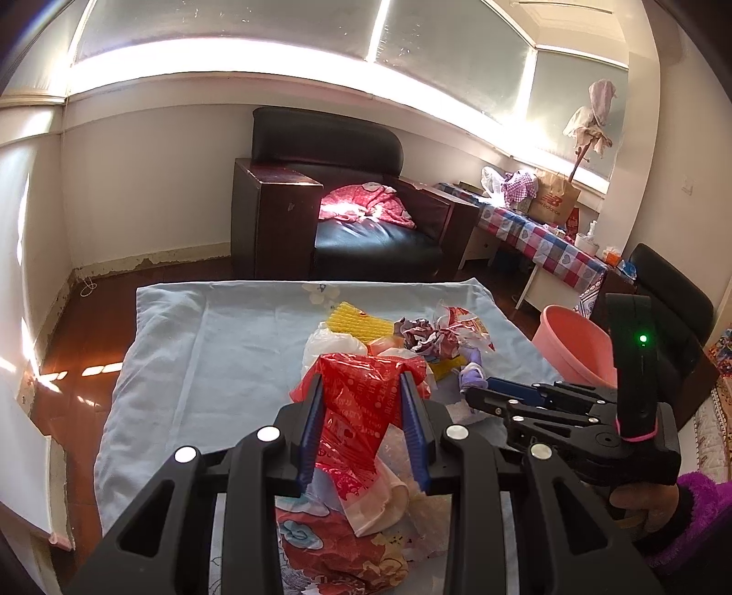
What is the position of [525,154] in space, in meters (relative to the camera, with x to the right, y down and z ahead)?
(1.402, -1.365, 1.882)

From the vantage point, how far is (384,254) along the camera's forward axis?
3.210 ft

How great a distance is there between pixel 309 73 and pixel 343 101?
9.59 inches

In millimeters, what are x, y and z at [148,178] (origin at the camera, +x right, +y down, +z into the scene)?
(-1023, -625, 929)

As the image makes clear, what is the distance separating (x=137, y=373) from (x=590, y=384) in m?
0.535

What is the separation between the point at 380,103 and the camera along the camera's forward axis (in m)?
1.253

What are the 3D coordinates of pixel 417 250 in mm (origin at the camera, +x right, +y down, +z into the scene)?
(203, -234, 1060)

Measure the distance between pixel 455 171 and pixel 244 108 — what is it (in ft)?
5.087

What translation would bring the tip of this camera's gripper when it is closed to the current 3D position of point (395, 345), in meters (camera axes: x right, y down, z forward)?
(0.030, -0.002, 0.140)

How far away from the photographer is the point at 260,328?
0.997 feet

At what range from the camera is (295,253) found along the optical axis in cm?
81.7

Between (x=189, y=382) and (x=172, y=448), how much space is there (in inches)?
2.75

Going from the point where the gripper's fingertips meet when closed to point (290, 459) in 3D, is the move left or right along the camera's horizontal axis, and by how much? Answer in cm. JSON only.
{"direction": "left", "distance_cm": 2.1}

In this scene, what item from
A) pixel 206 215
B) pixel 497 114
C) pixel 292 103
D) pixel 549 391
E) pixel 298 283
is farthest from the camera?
pixel 497 114

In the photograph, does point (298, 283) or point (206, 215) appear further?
point (206, 215)

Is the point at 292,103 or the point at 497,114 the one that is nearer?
the point at 292,103

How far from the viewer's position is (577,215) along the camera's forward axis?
5.358ft

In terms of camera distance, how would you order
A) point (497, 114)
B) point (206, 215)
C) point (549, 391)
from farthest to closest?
1. point (497, 114)
2. point (206, 215)
3. point (549, 391)

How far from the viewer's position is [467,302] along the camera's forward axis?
450 millimetres

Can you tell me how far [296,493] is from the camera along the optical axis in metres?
0.066

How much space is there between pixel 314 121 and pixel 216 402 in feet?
4.322

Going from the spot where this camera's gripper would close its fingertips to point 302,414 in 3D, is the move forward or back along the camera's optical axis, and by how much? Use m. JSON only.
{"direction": "back", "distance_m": 0.039}

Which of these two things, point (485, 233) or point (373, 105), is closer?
point (373, 105)

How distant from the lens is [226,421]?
201 millimetres

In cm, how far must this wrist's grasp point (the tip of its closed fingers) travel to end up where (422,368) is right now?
3.0

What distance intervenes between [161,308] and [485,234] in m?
2.017

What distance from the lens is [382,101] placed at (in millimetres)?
1239
